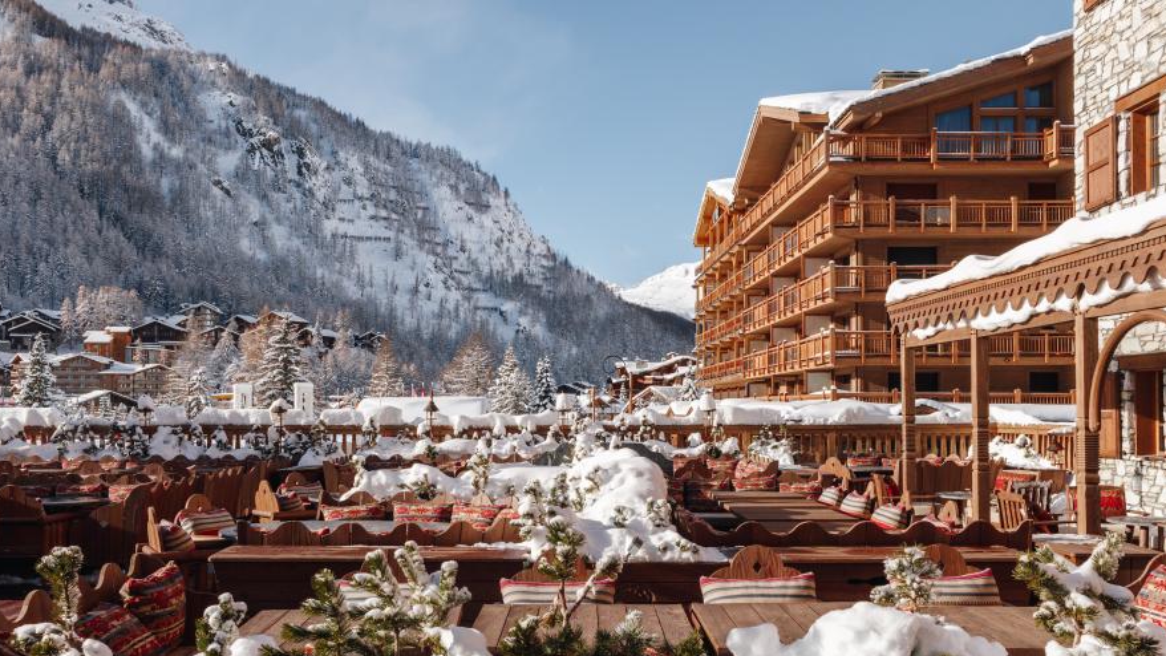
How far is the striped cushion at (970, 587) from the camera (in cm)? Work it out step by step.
Edges: (930, 590), (998, 589)
True size ≈ 32.6 cm
Size in the image = √((998 − 930)² + (590 − 589)²) = 68 px
Focal length ≈ 860 px
Distance from the camera = focal length × true size / size in the image = 860 × 32.6 / 68 = 412.3 cm
